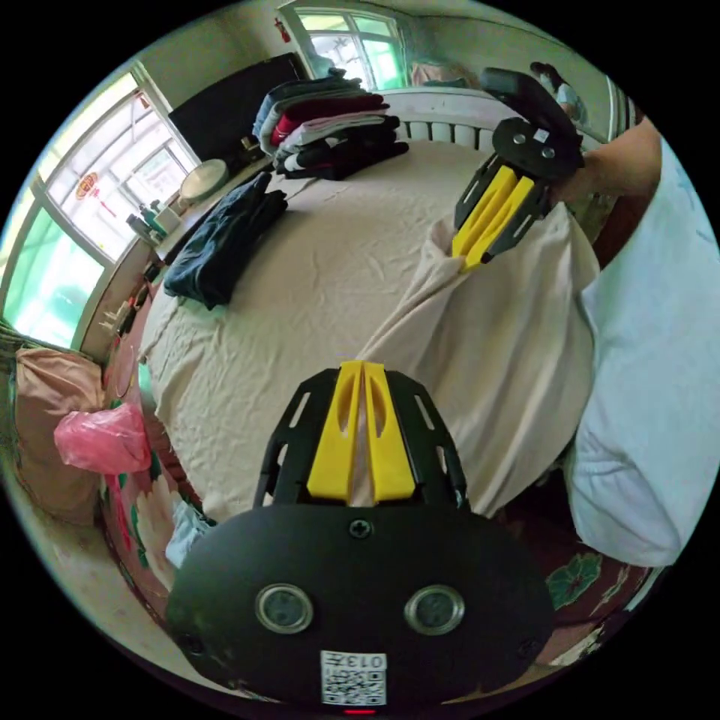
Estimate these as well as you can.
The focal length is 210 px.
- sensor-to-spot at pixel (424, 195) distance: 35.2 centimetres
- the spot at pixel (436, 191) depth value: 35.2 centimetres
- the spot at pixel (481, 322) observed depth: 22.8 centimetres
